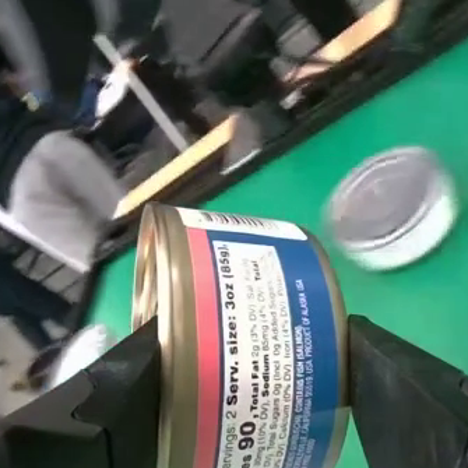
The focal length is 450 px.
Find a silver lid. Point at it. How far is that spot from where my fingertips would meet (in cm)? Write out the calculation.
Where the fingertips would meet: pixel (263, 333), depth: about 11.0 cm
Silver lid: pixel (380, 201), depth: about 31.1 cm
Ahead = object depth - fingertip depth = 31.1 - 11.0 = 20.1 cm
Right of the fingertips: about 9.9 cm
Down from the fingertips: about -5.6 cm
Total distance = sqrt(ahead^2 + right^2 + down^2) = sqrt(20.1^2 + 9.9^2 + (-5.6)^2) = 23.1 cm
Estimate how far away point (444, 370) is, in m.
0.074
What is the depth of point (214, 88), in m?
0.434
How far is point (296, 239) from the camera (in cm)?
11.8
